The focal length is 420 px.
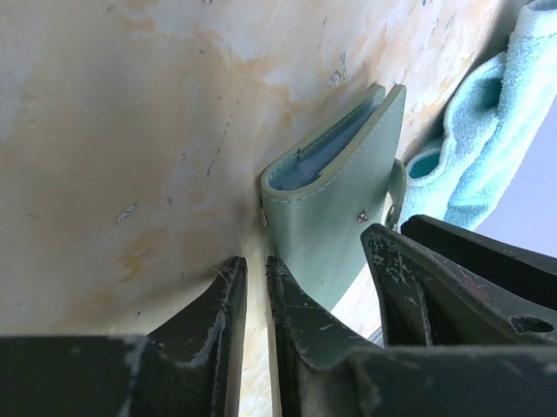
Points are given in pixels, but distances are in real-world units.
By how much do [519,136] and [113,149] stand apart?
1.112 feet

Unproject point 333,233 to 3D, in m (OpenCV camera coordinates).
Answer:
(0.021, 0.010, 0.167)

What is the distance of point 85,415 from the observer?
0.030 metres

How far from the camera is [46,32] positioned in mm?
63

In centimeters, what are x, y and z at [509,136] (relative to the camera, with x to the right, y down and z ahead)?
(17.3, -5.4, 32.5)

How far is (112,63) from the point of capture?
74mm

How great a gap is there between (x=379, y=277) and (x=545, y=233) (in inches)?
19.95

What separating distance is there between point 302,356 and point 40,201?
55 millimetres

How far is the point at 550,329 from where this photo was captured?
0.110m

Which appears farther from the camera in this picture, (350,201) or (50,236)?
(350,201)

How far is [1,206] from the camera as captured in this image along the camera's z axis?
69mm

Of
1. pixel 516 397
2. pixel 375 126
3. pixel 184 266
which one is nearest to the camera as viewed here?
pixel 516 397

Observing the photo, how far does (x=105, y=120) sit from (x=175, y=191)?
0.098ft

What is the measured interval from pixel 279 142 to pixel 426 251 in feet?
0.218

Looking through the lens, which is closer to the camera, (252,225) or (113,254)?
(113,254)

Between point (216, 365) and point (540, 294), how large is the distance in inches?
4.68

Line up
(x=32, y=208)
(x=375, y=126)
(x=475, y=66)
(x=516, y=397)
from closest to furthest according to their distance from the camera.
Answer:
(x=516, y=397) → (x=32, y=208) → (x=375, y=126) → (x=475, y=66)

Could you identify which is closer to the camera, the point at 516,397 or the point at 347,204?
the point at 516,397

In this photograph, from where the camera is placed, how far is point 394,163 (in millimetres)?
189

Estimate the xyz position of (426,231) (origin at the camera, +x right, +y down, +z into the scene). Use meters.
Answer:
(0.061, 0.010, 0.177)

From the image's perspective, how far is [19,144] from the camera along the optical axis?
6.7cm

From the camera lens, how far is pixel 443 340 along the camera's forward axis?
5.52 inches

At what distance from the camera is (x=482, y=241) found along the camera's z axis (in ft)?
0.528
